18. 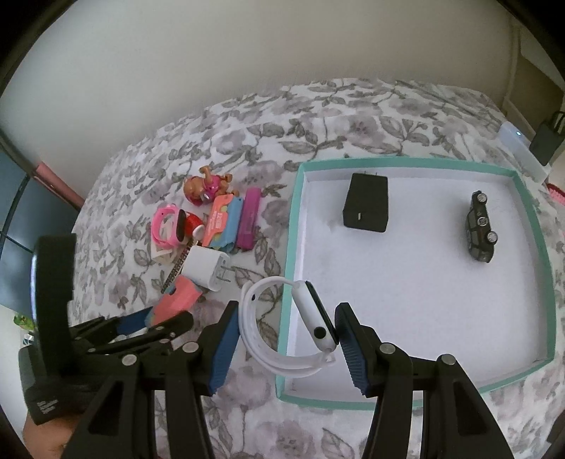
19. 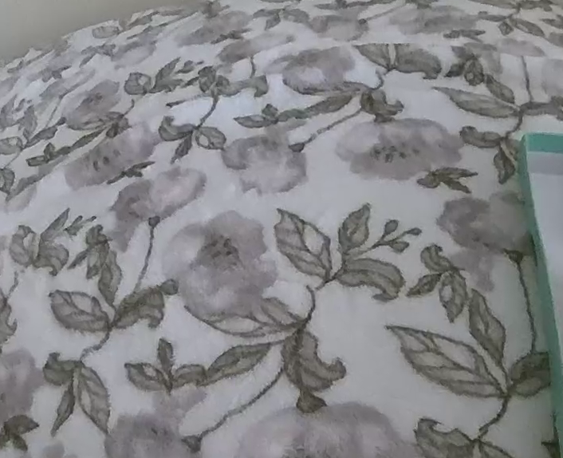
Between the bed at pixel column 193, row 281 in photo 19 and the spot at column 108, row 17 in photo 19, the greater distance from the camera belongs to the spot at column 108, row 17 in photo 19.
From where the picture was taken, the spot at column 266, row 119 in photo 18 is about 336 mm away.
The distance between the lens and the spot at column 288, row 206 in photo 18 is 245 mm.
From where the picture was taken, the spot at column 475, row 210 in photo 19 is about 261 mm away.
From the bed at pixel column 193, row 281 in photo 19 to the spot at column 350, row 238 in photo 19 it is 90 mm.
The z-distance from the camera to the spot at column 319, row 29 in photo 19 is 420 mm.
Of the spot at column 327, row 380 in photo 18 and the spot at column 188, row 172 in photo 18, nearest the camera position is the spot at column 327, row 380 in photo 18.
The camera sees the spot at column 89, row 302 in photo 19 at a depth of 280 mm.
